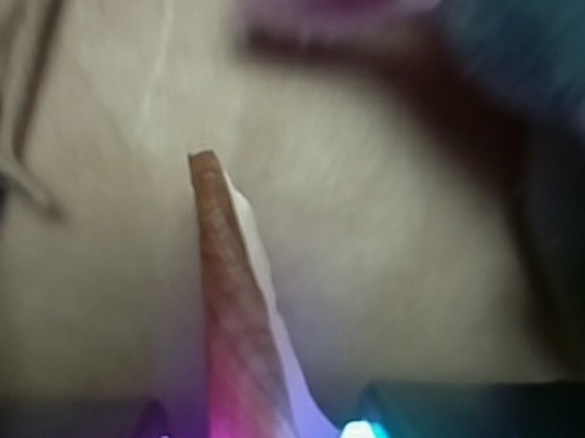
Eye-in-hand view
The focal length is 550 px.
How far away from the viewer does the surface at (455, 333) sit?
From the lens, the surface at (455, 333) is about 8cm away.
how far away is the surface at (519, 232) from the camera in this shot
As far as I can tell, the surface at (519, 232) is 8cm from the camera.
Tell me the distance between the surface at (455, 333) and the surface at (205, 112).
A straight line from the surface at (455, 333) to the surface at (205, 112) would be 5cm long.
